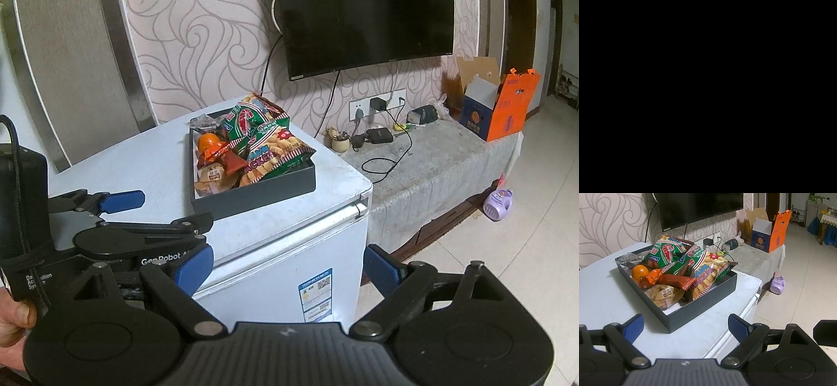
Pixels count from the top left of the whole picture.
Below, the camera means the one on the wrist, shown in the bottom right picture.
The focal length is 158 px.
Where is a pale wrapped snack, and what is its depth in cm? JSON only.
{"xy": [662, 296], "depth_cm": 28.1}
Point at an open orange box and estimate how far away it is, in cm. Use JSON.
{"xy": [776, 233], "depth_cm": 122.3}
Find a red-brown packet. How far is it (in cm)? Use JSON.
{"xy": [677, 280], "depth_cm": 29.0}
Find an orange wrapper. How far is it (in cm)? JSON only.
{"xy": [652, 277], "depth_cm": 32.5}
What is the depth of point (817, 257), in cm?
215.4
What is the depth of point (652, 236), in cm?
83.5
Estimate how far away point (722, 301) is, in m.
0.31
